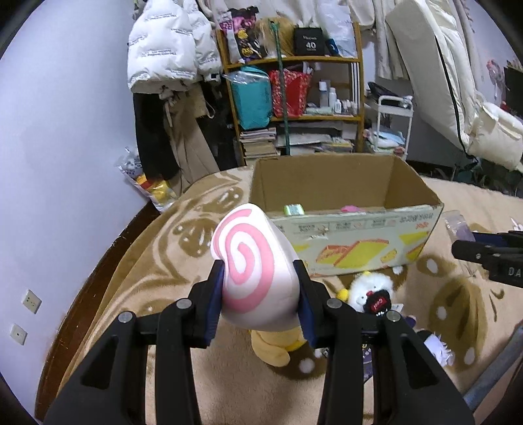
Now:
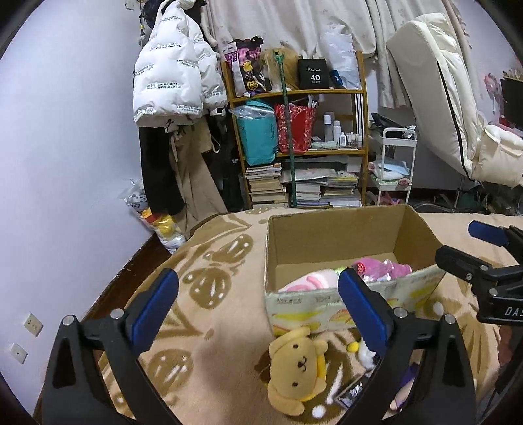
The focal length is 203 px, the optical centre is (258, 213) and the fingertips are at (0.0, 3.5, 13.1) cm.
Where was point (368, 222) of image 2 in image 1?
[356, 169]
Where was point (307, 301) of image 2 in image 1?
[289, 229]
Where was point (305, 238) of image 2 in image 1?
[293, 182]
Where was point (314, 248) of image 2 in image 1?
[302, 194]
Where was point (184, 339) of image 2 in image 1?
[171, 288]
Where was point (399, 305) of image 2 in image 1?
[390, 251]
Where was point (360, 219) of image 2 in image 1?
[347, 166]
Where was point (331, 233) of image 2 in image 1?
[319, 178]
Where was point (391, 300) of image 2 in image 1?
[381, 242]
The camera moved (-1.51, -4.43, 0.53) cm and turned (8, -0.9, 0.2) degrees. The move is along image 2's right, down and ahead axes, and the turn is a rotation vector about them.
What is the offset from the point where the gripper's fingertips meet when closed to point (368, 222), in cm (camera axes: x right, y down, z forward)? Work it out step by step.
In image 1: (356, 169)
Lens distortion: too large to triangulate
Depth: about 29.7 cm
Right of the camera: about 18.0 cm
Down from the camera: about 1.5 cm
Offset = (right, down, depth) - fingertips = (18.0, 1.5, 29.7) - (0.0, 3.5, 13.1) = (18.0, -2.0, 16.6) cm
Between the fingers? no
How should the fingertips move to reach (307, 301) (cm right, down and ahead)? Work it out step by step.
In image 1: (289, 229)
Lens distortion: too large to triangulate
Depth: about 18.6 cm
Right of the camera: about 4.9 cm
Down from the camera: about 8.8 cm
Offset = (right, down, depth) - fingertips = (4.9, 8.8, 18.6) - (0.0, 3.5, 13.1) = (4.9, 5.3, 5.5) cm
Between the fingers? no
